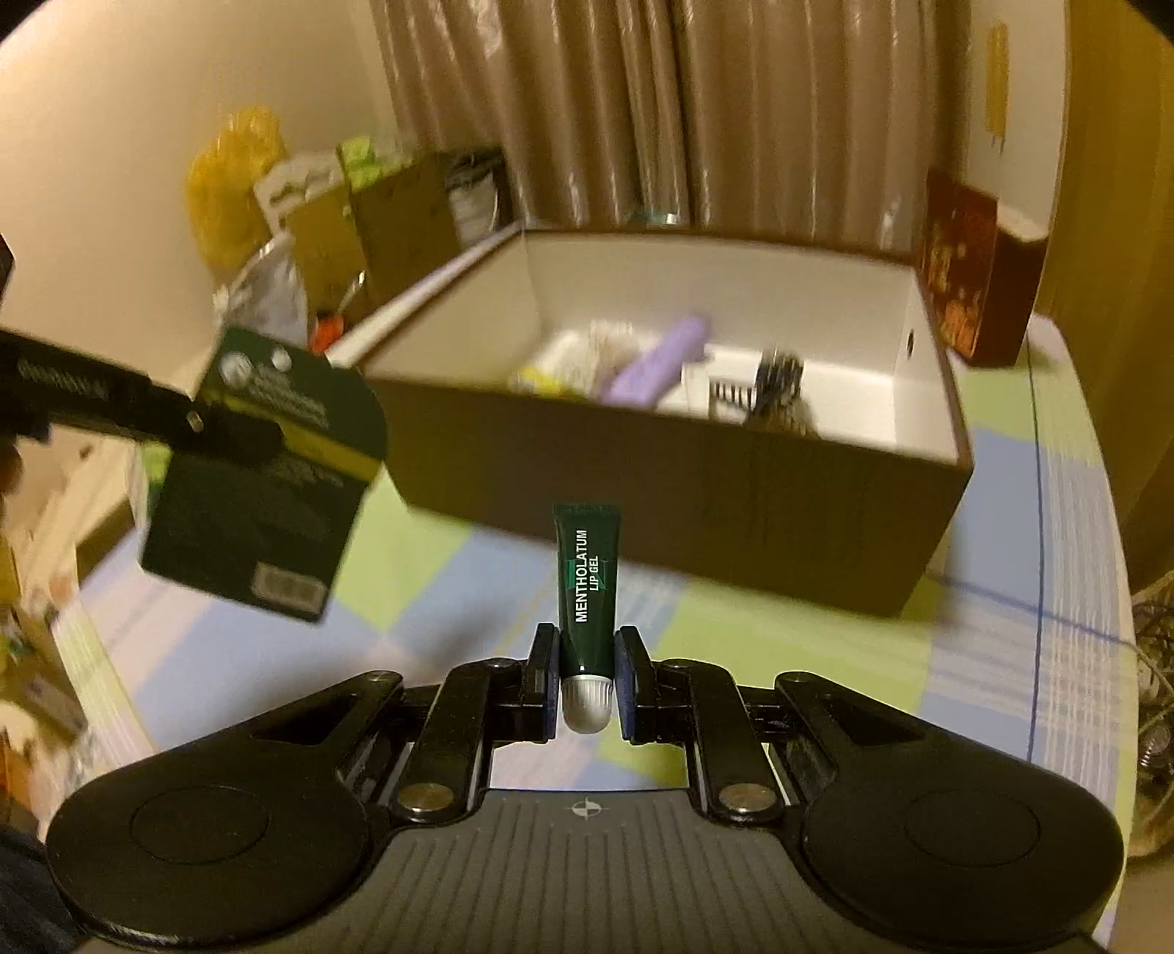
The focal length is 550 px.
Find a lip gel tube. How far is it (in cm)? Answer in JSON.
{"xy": [593, 690], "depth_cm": 12.4}
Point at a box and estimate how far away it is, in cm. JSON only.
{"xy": [837, 518], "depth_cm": 24.0}
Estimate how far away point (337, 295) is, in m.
1.219
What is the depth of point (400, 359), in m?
0.353
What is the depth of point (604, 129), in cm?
132.7
